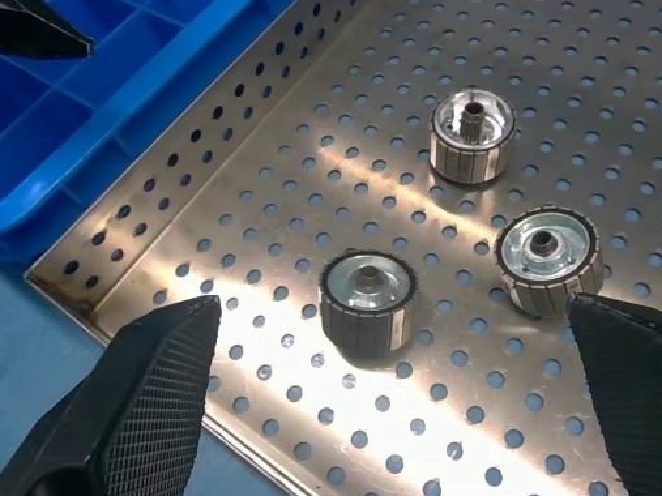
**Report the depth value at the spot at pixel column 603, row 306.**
0.089m

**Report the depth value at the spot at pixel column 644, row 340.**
0.077m

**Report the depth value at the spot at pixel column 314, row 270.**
0.236m

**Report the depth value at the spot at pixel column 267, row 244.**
0.245m

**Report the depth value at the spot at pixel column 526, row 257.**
0.198m

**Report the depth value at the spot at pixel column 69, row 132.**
0.263m

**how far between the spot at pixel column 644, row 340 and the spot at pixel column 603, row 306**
0.013m

